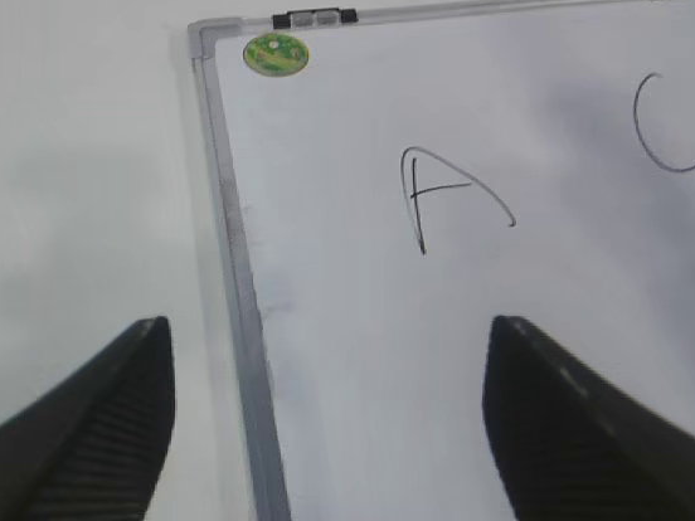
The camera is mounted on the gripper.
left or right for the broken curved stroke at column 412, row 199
right
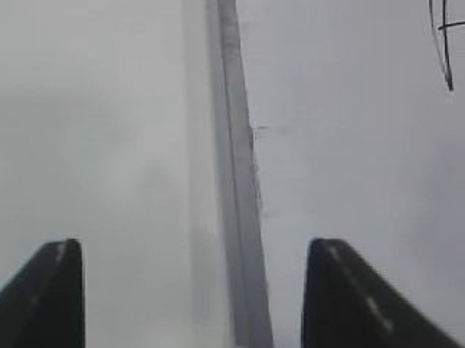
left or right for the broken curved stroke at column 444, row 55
right
